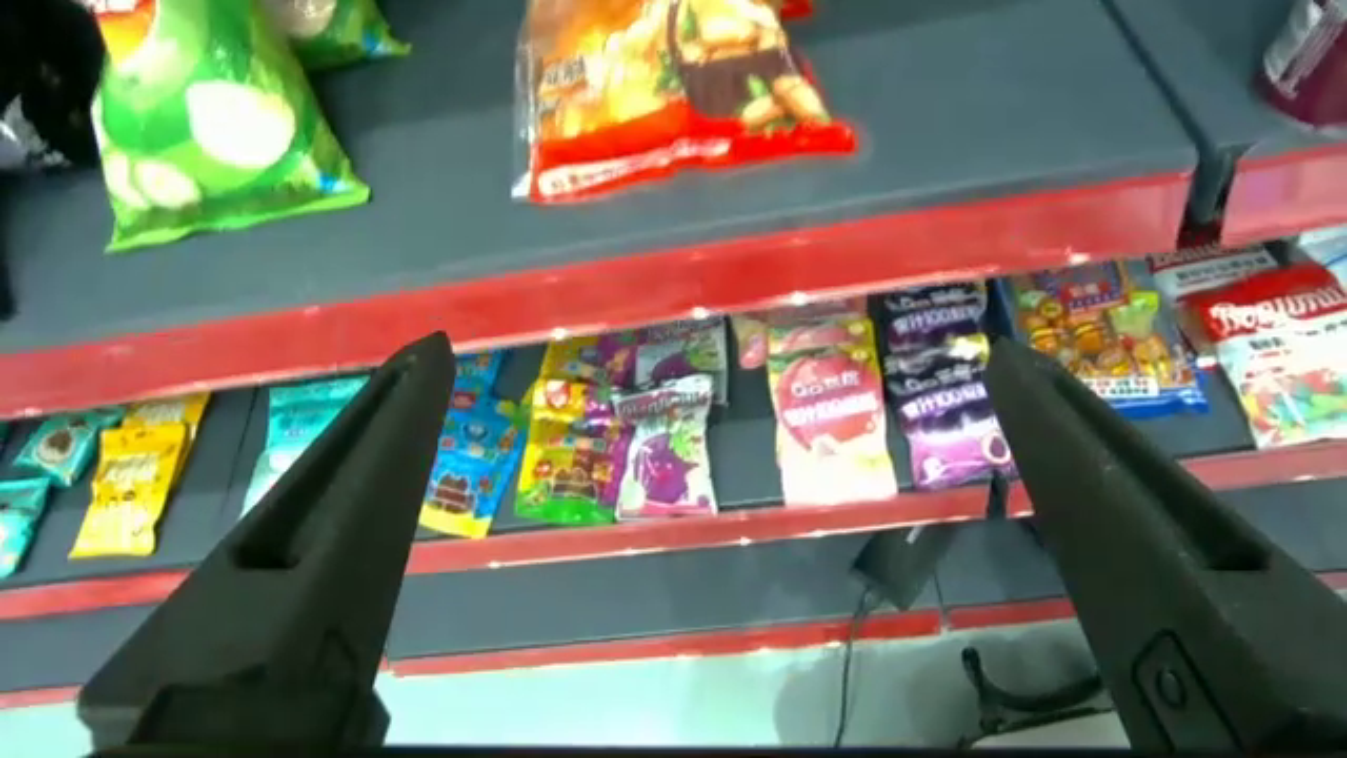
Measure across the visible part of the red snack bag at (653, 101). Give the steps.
True size: about 16.1 cm
Endpoints: (520, 101), (821, 101)
Size in the image = 821 - 520 = 301 px
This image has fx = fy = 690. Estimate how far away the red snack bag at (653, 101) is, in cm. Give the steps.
Distance from the camera = focal length * true size / size in the image = 690 * 16.1 / 301 = 36.9 cm
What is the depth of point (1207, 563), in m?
0.085
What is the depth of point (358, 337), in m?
0.383
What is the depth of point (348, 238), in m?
0.393
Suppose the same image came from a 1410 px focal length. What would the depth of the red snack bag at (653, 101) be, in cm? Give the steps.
Distance from the camera = focal length * true size / size in the image = 1410 * 16.1 / 301 = 75.4 cm
